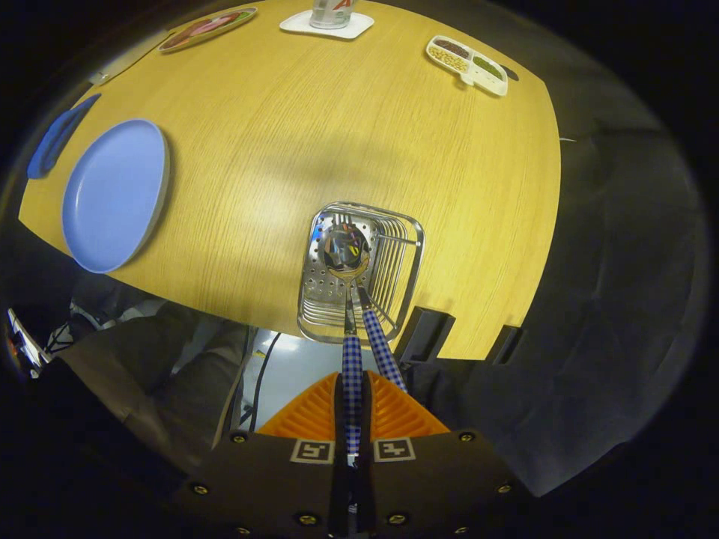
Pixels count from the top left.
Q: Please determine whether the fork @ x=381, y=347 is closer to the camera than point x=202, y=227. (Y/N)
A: Y.
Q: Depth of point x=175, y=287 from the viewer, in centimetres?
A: Approximately 22.2 cm.
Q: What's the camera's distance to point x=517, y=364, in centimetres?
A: Approximately 39.2 cm.
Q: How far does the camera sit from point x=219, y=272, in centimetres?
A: Approximately 23.0 cm.
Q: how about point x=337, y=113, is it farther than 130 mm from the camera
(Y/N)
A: Y.
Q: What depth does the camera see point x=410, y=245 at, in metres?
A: Approximately 0.259 m.
